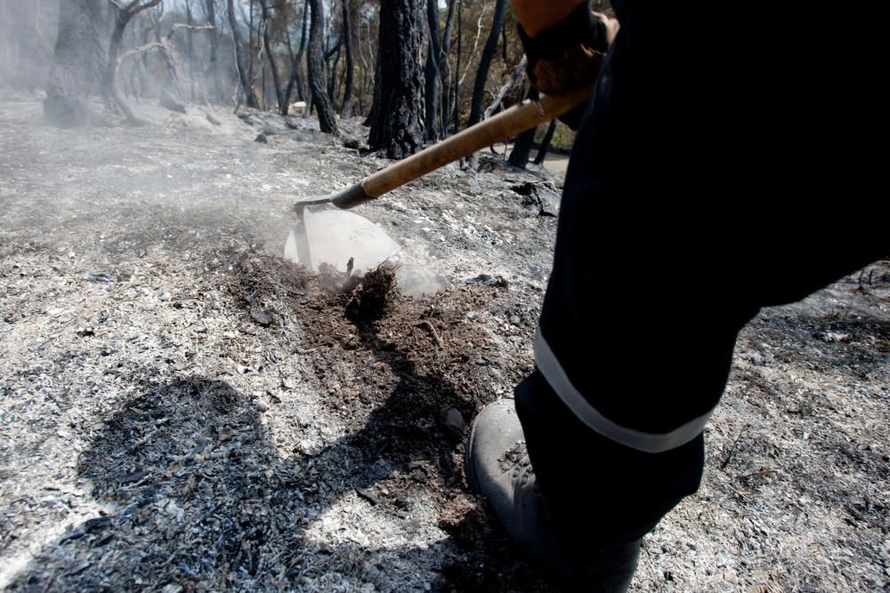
the metal shovel blade distance to camera - 126.9 cm
the wooden shovel handle width - 4.0 cm
the wooden shovel handle at [472, 141] to the reflective stripe on trouser at [601, 420] dist - 53.9 cm
